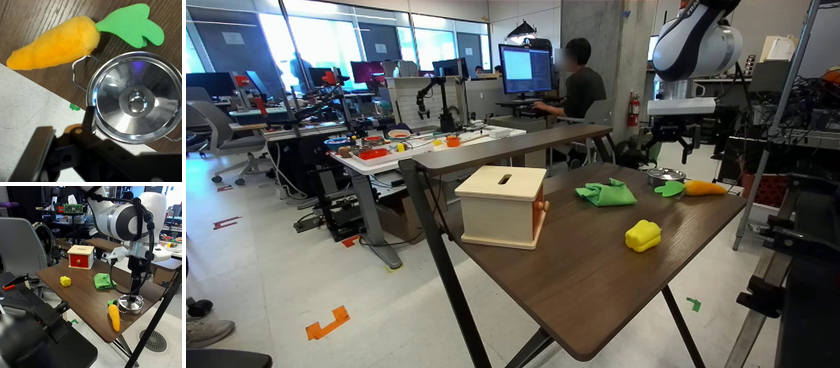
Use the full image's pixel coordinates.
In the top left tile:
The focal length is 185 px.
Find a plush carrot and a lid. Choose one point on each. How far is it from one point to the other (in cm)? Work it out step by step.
Plush carrot: pixel (54, 45), depth ≈ 17.3 cm
Lid: pixel (112, 101), depth ≈ 19.3 cm
Gap across the image ≈ 7.6 cm
Depth gap = 19.3 - 17.3 = 2.0 cm
Total distance = √(gap across the image² + depth gap²) = √(7.6² + 2.0²) = 7.9 cm
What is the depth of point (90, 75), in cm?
21.5
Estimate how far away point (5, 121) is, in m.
1.06
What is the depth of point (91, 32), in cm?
17.2
